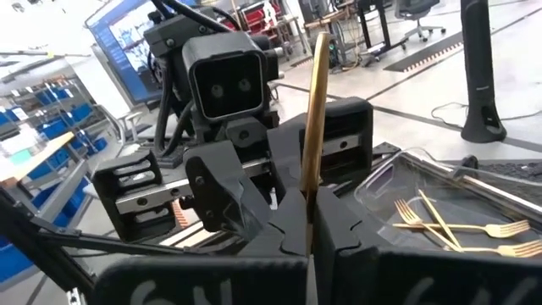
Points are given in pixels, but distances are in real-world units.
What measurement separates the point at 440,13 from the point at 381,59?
1690 millimetres

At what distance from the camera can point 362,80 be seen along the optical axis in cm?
394.7

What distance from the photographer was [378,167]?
0.653 meters

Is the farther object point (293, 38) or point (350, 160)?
point (293, 38)

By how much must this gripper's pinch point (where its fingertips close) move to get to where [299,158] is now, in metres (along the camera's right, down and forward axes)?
(0.004, -0.016, 0.055)

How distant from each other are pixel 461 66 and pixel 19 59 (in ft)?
20.496

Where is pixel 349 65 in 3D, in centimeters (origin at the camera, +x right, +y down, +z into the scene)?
(131.0, -156.1, 487.1)

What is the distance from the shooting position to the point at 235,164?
6.37 inches

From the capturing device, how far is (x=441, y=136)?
2099mm

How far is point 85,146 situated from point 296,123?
5.507 m

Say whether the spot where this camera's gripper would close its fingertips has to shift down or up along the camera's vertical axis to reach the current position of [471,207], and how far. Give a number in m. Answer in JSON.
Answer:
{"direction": "down", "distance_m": 0.076}

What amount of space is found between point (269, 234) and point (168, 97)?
0.196 metres

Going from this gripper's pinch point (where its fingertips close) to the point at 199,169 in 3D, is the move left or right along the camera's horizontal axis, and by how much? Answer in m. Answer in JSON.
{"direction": "left", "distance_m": 0.055}

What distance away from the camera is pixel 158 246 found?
55.5cm

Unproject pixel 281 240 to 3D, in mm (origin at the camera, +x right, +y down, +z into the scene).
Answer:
(2, 21, 66)

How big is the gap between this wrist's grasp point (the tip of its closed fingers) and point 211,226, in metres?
0.088

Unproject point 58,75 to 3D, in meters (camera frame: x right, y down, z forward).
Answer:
(-3.606, -1.300, 4.544)

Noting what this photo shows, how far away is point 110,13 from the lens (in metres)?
1.125

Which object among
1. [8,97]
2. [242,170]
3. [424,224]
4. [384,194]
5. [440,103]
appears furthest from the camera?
[8,97]

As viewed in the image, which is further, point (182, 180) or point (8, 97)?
point (8, 97)

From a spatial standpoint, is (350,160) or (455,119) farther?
(455,119)

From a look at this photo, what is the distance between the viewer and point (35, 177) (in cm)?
345.5

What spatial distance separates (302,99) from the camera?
4107mm

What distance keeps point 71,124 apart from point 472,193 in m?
5.743

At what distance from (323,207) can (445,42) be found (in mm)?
4883

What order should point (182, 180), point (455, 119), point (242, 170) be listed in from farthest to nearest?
1. point (455, 119)
2. point (182, 180)
3. point (242, 170)

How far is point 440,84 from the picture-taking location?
2.913 m
